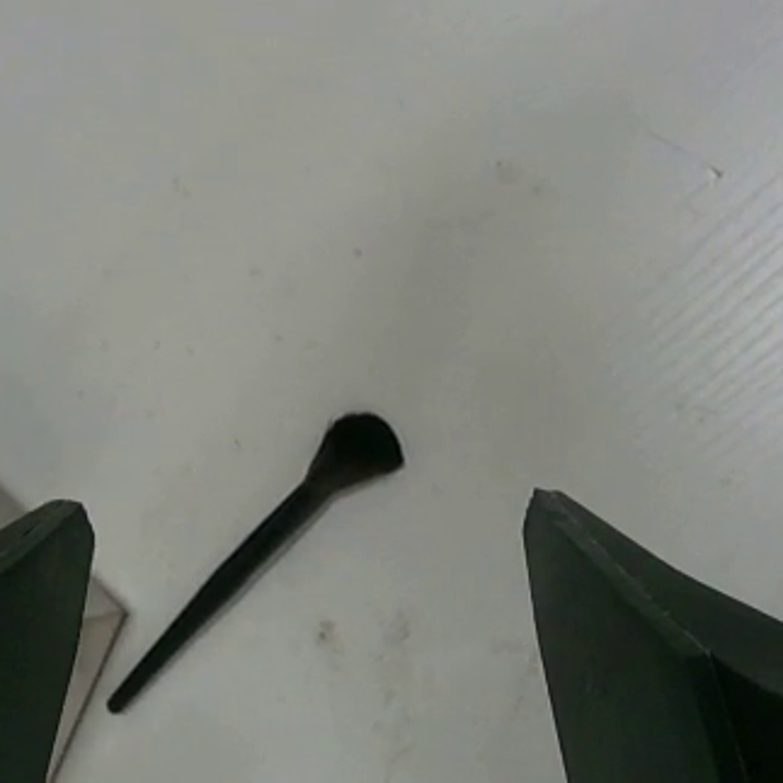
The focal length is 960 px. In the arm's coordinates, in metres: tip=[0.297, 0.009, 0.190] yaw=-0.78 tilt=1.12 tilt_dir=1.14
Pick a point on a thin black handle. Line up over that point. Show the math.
Thin black handle: pixel (294, 512)
Where the gripper would land: (650, 516)
Error right in the image: about -0.124 m
Error up in the image: about 0.004 m
Image right, in the arm's axes = (cos(yaw), sin(yaw)) = (cos(-0.78), sin(-0.78)) = (0.711, -0.703)
Image up, in the arm's axes = (-sin(yaw), cos(yaw)) = (0.703, 0.711)
Move = error right * image right + error up * image up = -0.124 * (0.711, -0.703) + 0.004 * (0.703, 0.711) = (-0.085, 0.090) m
New position = tip + move = (0.297, 0.009) + (-0.085, 0.090) = (0.212, 0.099) m
Length of the move = sqrt((-0.085)^2 + 0.090^2) = 0.124 m
Lined up before the move (within 0.02 m)? 0.124 >= 0.02, so no
